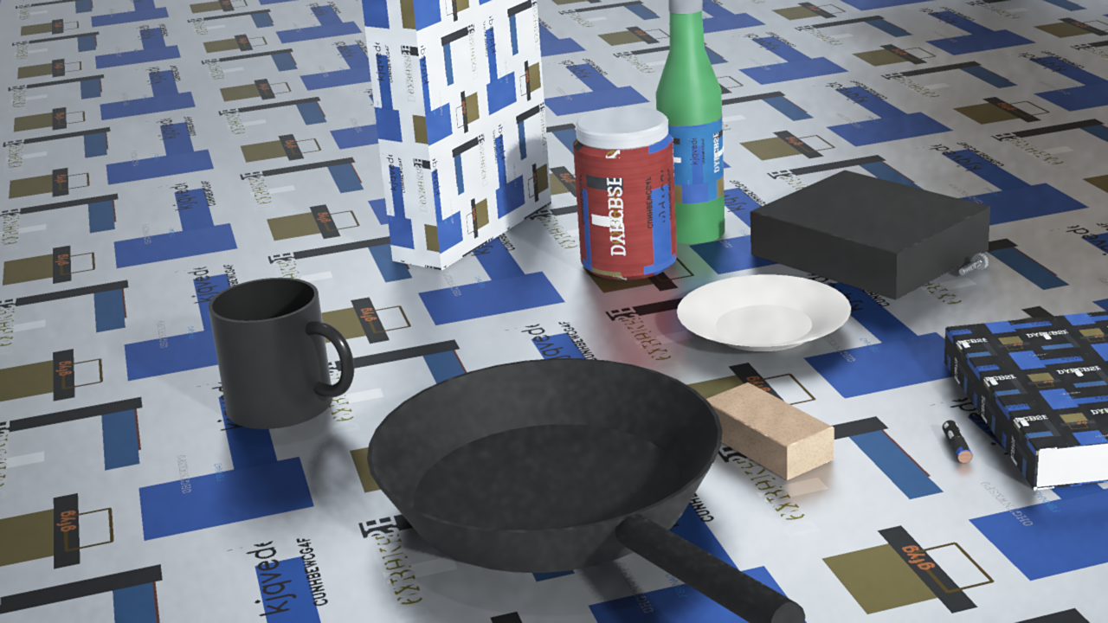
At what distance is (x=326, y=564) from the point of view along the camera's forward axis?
1043 mm

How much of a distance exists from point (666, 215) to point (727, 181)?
0.246 metres

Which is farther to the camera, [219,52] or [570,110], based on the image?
[219,52]

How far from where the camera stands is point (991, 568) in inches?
38.90

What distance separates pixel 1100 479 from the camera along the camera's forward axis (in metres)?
1.071

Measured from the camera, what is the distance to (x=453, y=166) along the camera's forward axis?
1466mm

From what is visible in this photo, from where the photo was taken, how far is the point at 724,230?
59.85 inches

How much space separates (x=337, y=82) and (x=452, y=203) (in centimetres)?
66.2

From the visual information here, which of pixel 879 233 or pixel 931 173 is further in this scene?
pixel 931 173

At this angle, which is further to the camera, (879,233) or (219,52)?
(219,52)

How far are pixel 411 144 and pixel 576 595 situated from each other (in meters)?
0.571

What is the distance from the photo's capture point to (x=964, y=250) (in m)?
1.407

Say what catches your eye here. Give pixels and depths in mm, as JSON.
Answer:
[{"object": "battery", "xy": [956, 441], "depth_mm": 1112}, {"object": "box", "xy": [870, 233], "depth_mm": 1379}]

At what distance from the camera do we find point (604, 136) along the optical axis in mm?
1377

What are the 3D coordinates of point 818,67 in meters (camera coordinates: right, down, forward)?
(0.328, -0.304, 1.994)

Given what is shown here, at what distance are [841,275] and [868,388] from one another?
7.82 inches

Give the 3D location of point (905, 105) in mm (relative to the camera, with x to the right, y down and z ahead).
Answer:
(400, -234, 1830)

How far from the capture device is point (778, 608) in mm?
840
